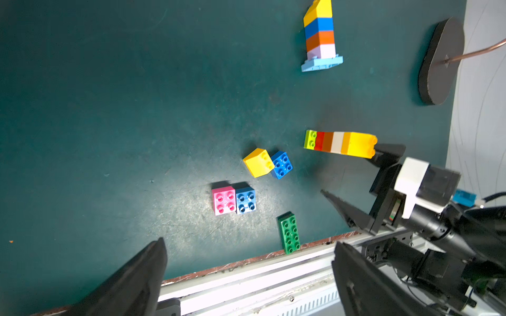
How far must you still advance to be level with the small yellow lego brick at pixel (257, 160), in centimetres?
Roughly 16.7 cm
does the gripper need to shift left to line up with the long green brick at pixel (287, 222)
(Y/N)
N
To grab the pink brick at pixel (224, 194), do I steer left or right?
Left
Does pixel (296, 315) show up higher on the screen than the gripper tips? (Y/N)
N
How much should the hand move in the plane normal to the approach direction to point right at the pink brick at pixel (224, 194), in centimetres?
3.8 cm to the left; 7.5 cm down
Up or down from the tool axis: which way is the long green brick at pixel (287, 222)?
Down
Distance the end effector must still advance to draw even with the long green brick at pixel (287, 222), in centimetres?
Roughly 16.8 cm
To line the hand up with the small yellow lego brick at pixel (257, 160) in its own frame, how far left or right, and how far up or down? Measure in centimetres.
1.0 cm to the right; 3.9 cm down
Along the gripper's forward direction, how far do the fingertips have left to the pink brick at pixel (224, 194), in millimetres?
Roughly 140 mm
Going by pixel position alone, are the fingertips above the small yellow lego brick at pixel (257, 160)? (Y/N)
N
